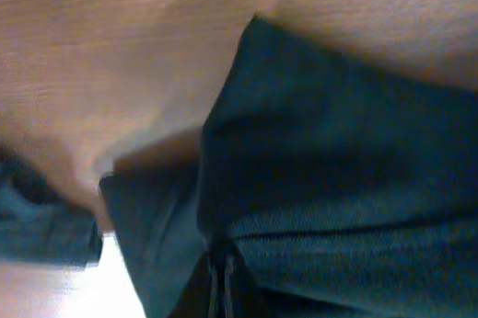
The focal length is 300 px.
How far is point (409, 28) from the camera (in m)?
0.130
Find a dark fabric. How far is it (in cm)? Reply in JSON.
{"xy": [1, 218], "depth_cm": 18.6}
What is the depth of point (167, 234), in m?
0.160
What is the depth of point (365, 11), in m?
0.131
